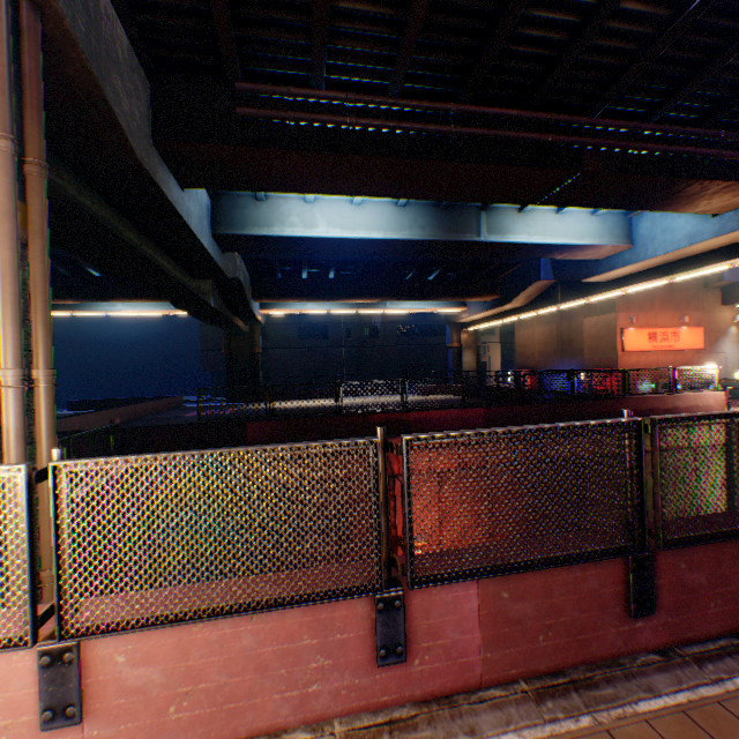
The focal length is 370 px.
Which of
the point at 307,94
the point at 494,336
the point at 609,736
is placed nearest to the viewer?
the point at 609,736

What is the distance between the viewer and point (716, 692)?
3.07m

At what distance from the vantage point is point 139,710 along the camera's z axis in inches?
105

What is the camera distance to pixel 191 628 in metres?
2.73

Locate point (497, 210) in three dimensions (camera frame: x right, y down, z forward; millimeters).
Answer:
(5282, -6573, 15297)

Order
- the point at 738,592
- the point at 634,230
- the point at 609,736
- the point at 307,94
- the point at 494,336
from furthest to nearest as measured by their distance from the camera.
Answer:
the point at 494,336, the point at 634,230, the point at 307,94, the point at 738,592, the point at 609,736

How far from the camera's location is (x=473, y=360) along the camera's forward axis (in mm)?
37625

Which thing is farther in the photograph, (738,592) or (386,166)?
(386,166)

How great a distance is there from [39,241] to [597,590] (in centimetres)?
741

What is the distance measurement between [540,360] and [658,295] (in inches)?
385

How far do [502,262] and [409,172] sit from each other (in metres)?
16.3

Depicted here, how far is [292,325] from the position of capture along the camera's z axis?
149ft

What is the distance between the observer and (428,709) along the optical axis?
116 inches

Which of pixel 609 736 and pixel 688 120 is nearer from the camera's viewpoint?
pixel 609 736

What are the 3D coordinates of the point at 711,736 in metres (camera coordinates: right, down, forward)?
(2.52, 2.69, 2.71)

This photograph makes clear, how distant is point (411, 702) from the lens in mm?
3025

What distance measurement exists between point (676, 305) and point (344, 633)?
32676mm

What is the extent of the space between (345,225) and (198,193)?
515 cm

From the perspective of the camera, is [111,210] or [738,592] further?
[111,210]

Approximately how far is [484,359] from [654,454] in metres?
48.9

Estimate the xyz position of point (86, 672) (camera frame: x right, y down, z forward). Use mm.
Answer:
(-1996, 2134, 2602)

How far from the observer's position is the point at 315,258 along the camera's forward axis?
21.6 meters

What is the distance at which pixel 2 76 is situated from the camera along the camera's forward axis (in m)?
4.21
